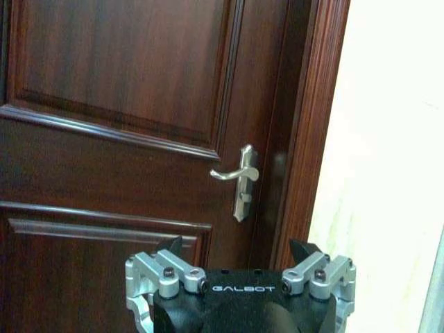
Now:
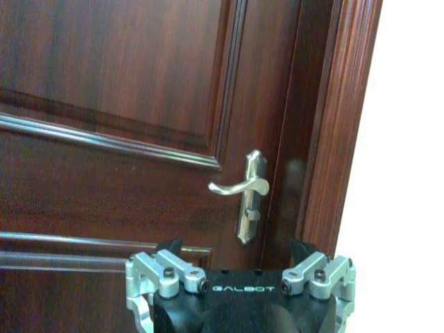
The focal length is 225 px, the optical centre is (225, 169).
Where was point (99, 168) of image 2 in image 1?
[123, 158]
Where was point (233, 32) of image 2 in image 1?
[230, 48]
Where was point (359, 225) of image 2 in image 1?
[333, 207]
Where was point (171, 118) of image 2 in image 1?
[179, 118]
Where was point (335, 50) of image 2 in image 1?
[310, 66]
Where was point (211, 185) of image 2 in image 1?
[212, 172]
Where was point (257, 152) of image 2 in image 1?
[249, 146]
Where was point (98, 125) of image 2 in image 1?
[123, 125]
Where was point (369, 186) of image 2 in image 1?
[341, 175]
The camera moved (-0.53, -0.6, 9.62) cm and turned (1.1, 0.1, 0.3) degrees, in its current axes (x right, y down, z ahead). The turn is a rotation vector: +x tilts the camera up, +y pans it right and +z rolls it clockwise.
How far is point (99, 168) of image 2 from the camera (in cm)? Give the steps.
Same point in image 1: (123, 158)
Lens distortion: small
Without the rotation = (123, 158) rotated by (-1.1, -0.1, -0.3) degrees = (123, 163)
Parallax in x = 123 − 99 = 24 px
Pixels from centre = 123 − 225 = -102 px
Depth = (focal length × move right − pixels from centre × move ahead) / parallax = (225 × (-0.53) − (-102) × 9.62) / 24 = (-119.25 − (-981.24)) / 24 = 861.99 / 24 = 35.9 cm
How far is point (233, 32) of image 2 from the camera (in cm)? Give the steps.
Same point in image 1: (230, 48)
Lens distortion: small, but non-square pixels can throw off triangulation
Depth by eye ≈ 40.3 cm
